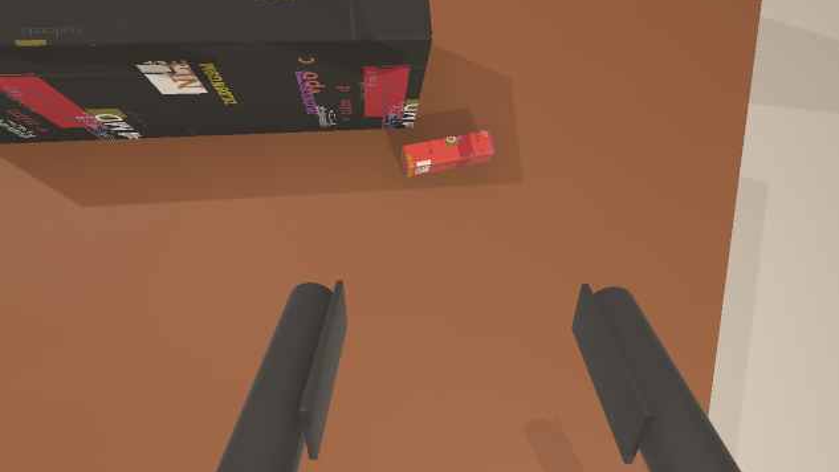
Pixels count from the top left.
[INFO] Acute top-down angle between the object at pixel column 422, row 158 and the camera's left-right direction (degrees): 13°
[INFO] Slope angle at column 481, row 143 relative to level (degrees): 0°
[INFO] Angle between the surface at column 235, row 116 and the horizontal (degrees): 90°
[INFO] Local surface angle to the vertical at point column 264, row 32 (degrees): 89°
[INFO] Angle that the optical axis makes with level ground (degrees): 78°
